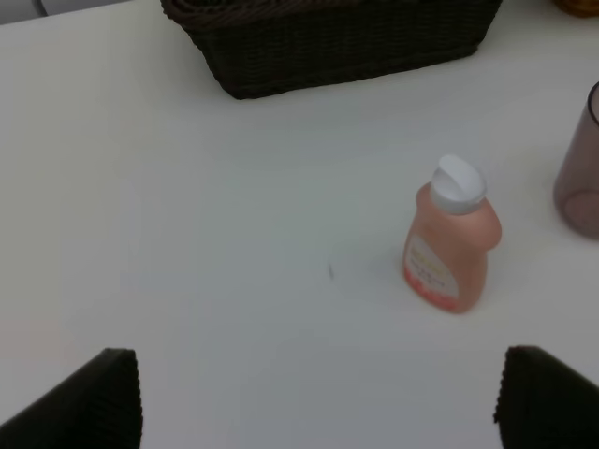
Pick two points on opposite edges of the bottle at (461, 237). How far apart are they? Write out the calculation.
Real size ≈ 4.7 cm
Opposite edges: (414, 220), (492, 248)
Apparent size = √((492 − 414)² + (248 − 220)²) = 83 px
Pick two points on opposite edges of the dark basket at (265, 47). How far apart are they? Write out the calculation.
Real size ≈ 24.2 cm
Opposite edges: (199, 49), (475, 49)
Apparent size = 475 − 199 = 276 px
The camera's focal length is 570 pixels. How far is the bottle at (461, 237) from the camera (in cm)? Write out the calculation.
Distance = focal length × real size ÷ apparent size = 570 × 4.7 ÷ 83 = 32.3 cm
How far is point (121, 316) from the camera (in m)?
0.378
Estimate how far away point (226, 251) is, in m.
0.406
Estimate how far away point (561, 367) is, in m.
0.107
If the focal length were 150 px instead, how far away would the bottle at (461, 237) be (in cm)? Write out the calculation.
Distance = focal length × real size ÷ apparent size = 150 × 4.7 ÷ 83 = 8.5 cm
